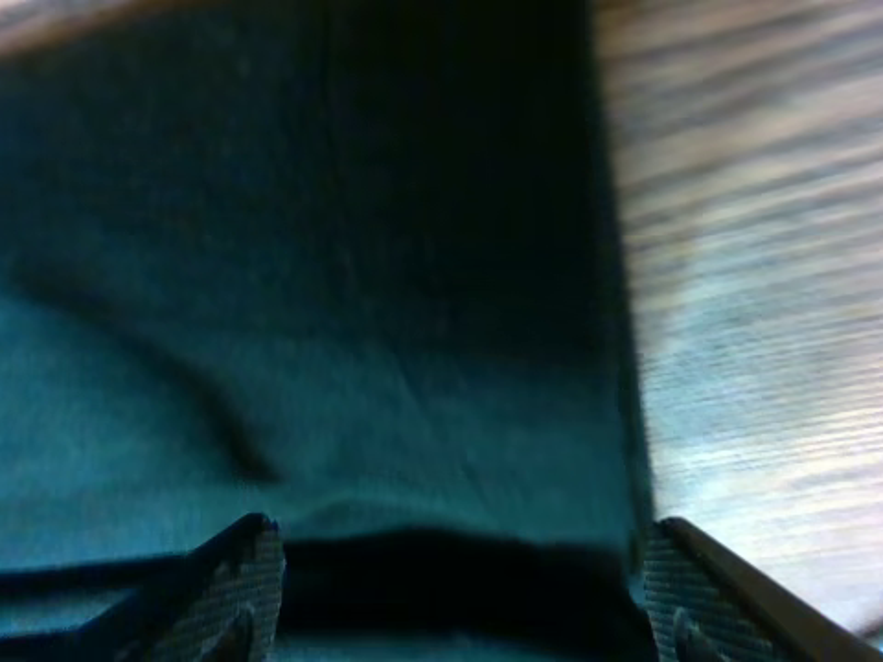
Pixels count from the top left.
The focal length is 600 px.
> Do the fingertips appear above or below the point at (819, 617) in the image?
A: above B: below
A: above
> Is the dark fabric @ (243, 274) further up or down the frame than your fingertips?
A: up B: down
A: up
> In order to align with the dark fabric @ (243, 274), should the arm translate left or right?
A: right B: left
B: left
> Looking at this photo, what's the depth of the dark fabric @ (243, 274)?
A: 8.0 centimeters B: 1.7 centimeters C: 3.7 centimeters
A: 8.0 centimeters
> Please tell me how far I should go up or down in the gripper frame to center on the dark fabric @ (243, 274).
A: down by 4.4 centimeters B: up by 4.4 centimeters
B: up by 4.4 centimeters
